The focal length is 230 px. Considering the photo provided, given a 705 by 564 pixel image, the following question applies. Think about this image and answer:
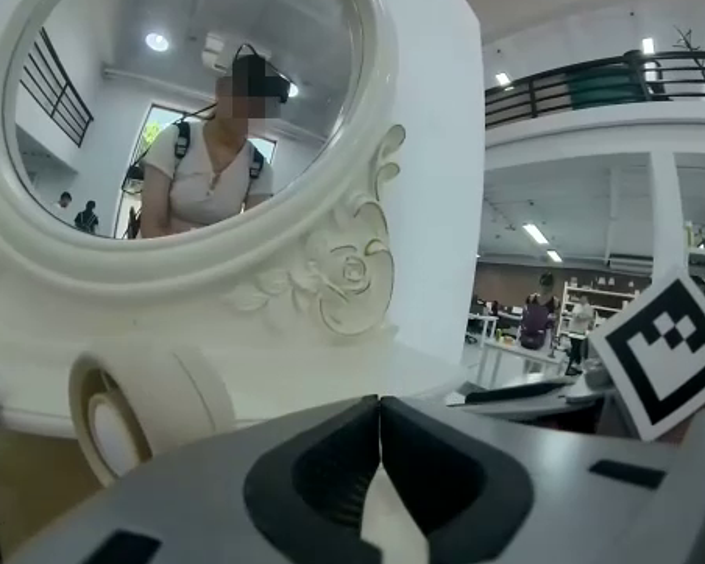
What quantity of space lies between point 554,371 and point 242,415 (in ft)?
8.941

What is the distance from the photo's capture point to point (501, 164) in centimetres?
214.5

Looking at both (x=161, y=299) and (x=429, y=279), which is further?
(x=429, y=279)

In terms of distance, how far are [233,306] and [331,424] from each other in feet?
0.593

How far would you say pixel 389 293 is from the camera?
32.2cm

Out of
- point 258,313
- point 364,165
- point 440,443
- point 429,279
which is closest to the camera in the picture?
point 440,443

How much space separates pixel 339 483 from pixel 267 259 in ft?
0.658

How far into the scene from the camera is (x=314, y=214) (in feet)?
0.803

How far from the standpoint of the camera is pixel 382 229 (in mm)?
310

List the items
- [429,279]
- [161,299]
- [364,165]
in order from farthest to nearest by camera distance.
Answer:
[429,279], [364,165], [161,299]

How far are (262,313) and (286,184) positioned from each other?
0.457 ft

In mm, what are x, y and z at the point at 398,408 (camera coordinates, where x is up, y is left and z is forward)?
(-53, -18, 89)

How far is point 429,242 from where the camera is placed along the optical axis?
0.414 m

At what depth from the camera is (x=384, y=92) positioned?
27.3 centimetres

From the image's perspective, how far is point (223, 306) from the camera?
8.48 inches

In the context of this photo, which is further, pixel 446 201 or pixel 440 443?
pixel 446 201

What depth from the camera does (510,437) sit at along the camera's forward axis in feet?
0.185

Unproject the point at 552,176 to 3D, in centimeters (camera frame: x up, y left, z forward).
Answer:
(125.4, -231.7, 203.2)

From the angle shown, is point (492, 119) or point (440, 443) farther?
point (492, 119)

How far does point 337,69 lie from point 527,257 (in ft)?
16.994

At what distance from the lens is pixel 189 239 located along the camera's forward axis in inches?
7.15

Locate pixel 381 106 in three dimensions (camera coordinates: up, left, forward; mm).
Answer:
(240, -35, 274)

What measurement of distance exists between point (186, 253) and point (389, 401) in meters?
0.195
